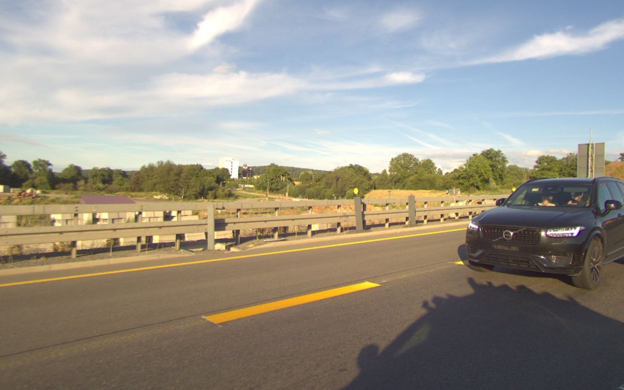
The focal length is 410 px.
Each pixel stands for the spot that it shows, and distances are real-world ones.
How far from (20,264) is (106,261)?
58.8 inches

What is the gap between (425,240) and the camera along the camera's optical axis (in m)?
11.9

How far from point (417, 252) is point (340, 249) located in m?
1.86

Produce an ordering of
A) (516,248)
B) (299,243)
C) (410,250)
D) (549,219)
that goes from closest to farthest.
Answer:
1. (549,219)
2. (516,248)
3. (410,250)
4. (299,243)

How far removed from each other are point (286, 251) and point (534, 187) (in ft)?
18.1

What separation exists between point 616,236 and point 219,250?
26.2 feet

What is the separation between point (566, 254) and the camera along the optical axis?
6125 millimetres

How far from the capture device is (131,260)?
330 inches

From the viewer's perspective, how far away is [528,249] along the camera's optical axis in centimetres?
647

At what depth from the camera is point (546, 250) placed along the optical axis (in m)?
6.24

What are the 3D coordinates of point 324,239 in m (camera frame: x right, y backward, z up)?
(0.37, -12.05, -1.27)

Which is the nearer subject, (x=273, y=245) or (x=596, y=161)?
(x=273, y=245)

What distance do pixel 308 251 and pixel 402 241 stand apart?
3366mm

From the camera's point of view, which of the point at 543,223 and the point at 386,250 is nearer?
the point at 543,223

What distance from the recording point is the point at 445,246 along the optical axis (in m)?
10.8

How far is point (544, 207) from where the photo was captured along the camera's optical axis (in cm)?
780

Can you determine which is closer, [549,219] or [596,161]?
[549,219]

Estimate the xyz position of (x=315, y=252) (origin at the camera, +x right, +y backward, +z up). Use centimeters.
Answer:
(9, -952, -130)

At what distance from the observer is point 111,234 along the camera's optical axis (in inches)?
339

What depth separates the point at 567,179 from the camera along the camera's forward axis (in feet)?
25.5

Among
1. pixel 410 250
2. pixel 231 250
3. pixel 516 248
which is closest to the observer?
pixel 516 248

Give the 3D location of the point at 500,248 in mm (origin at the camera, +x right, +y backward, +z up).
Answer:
(3133, -6804, -852)

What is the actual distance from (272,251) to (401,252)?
3.06 m
